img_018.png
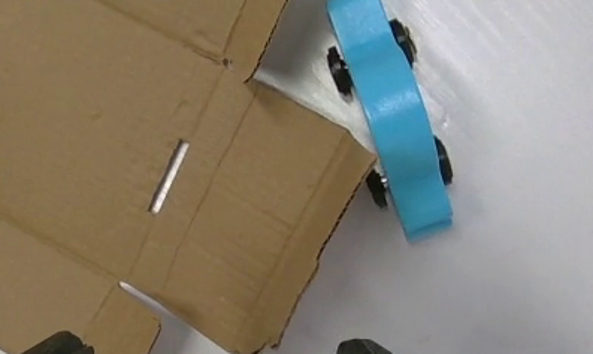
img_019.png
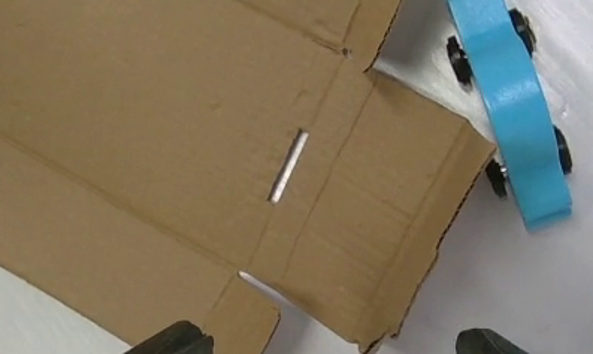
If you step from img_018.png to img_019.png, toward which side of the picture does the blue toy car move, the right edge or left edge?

right edge

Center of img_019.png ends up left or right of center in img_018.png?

left

